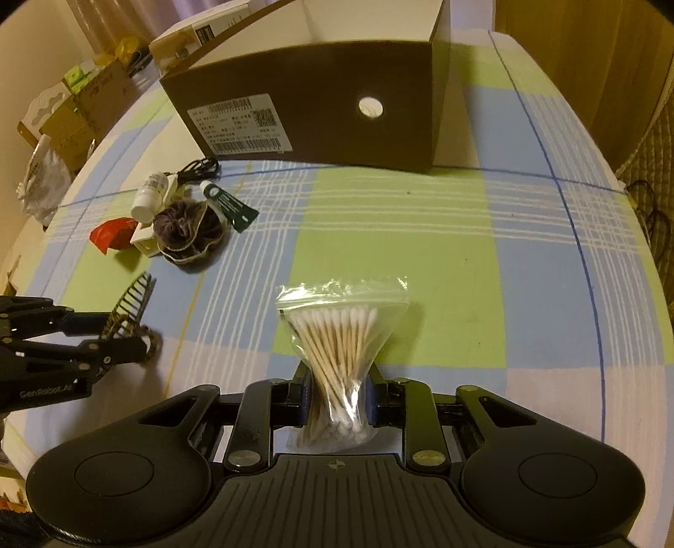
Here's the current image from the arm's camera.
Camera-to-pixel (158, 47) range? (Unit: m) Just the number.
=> 0.332
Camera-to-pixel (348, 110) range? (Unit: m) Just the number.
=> 0.213
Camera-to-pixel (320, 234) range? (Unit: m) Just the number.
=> 0.237
